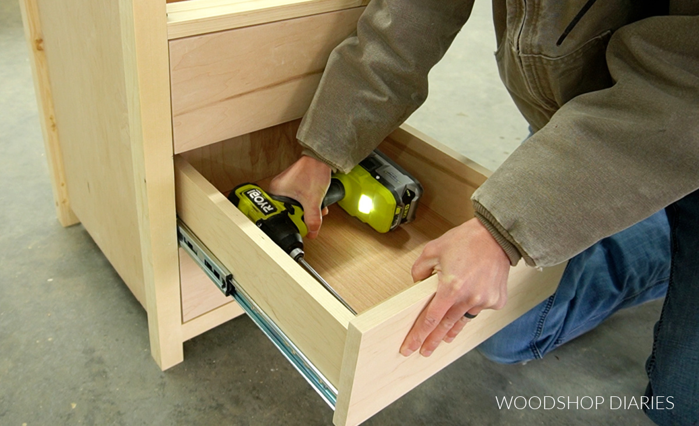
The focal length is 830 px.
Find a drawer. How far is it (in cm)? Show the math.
Location: (249, 75)
Edge pixels: (172, 114), (363, 10)
Size in pixels = √((363 − 172)² + (114 − 10)²) = 217 px
Real size ≈ 28.6 cm
Distance from the camera = focal length × real size ÷ size in pixels = 830 × 28.6 ÷ 217 = 109.4 cm
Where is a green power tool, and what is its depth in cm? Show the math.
Location: (349, 191)
Edge pixels: (253, 221), (420, 188)
Size in pixels = √((420 − 253)² + (221 − 188)²) = 170 px
Real size ≈ 26.0 cm
Distance from the camera = focal length × real size ÷ size in pixels = 830 × 26.0 ÷ 170 = 126.9 cm
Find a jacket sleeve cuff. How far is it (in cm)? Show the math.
Location: (501, 236)
Edge pixels: (472, 200), (529, 265)
Size in pixels = √((529 − 472)² + (265 − 200)²) = 86 px
Real size ≈ 9.8 cm
Distance from the camera = focal length × real size ÷ size in pixels = 830 × 9.8 ÷ 86 = 94.6 cm
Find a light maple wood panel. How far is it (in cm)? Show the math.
Location: (394, 324)
Edge pixels: (339, 387), (564, 263)
Size in pixels = √((564 − 339)² + (387 − 263)²) = 257 px
Real size ≈ 29.1 cm
Distance from the camera = focal length × real size ÷ size in pixels = 830 × 29.1 ÷ 257 = 94.0 cm
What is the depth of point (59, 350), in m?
1.322
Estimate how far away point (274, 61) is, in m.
1.106
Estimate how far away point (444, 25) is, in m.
1.119
